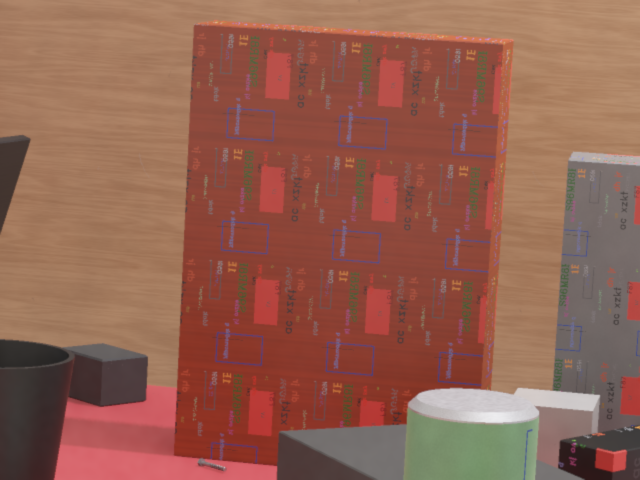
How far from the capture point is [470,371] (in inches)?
61.28

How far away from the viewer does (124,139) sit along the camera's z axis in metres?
2.056

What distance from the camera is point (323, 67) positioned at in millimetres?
1550

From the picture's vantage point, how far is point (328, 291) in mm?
1568

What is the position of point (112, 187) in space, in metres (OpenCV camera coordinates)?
(-0.176, -0.045, 2.063)

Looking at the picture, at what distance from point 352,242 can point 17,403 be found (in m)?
0.321

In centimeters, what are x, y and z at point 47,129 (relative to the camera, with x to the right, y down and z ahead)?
(-23.2, -9.4, 207.1)

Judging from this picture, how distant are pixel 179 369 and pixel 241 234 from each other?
0.099 meters

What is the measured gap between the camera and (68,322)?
2087mm

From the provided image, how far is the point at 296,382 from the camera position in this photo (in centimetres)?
158.0

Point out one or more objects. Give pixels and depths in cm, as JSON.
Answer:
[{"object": "block", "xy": [108, 375], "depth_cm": 174.2}]

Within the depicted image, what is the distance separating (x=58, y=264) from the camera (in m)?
2.083

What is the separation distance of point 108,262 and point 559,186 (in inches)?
15.43

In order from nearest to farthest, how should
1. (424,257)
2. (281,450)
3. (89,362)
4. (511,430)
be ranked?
(511,430) → (281,450) → (424,257) → (89,362)

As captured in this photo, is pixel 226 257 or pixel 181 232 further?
pixel 181 232

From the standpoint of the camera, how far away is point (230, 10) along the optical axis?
2.021 meters

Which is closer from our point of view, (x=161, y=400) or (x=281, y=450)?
(x=281, y=450)

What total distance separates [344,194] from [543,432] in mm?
199
